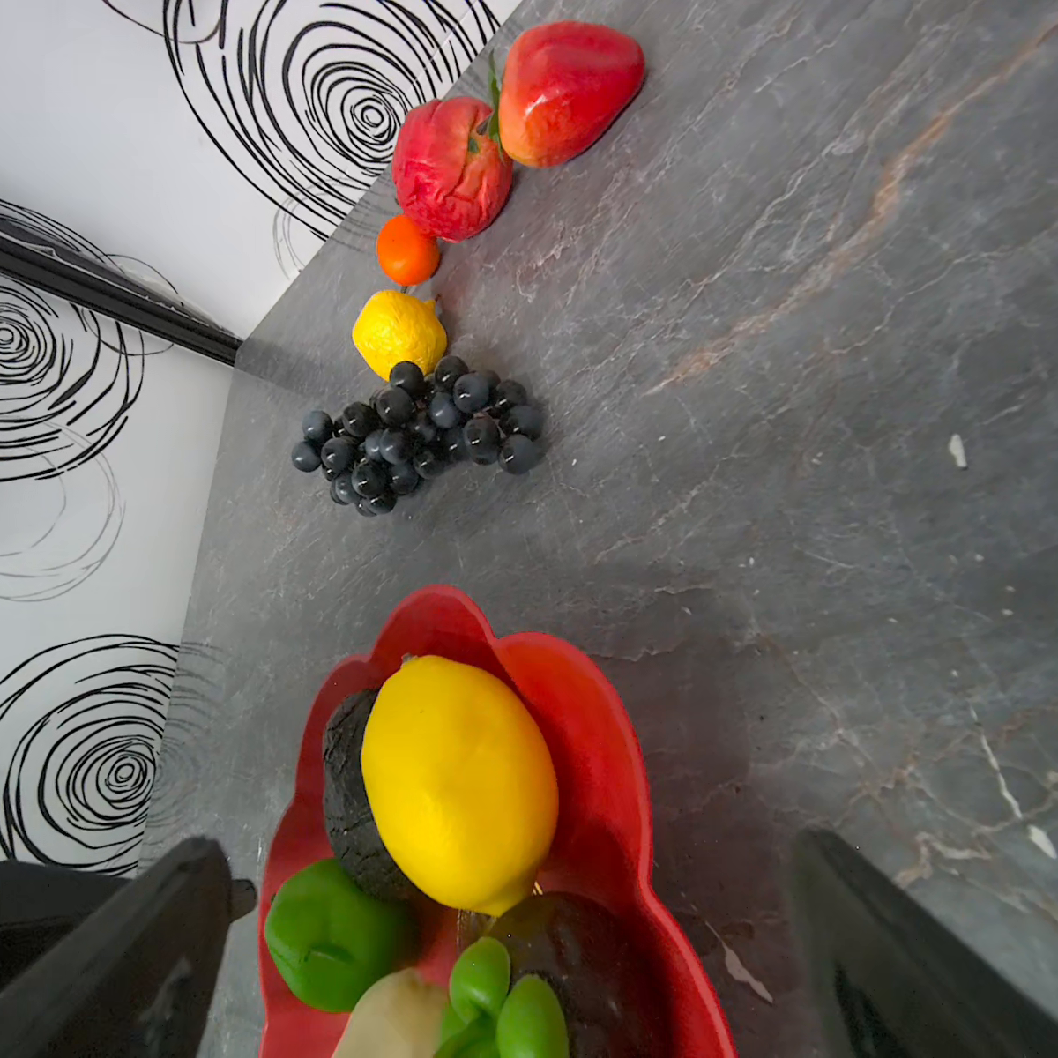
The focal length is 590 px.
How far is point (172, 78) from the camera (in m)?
0.546
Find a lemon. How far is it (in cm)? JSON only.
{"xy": [457, 765], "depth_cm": 20.2}
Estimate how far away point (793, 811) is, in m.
0.171
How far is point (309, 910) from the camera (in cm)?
25.2
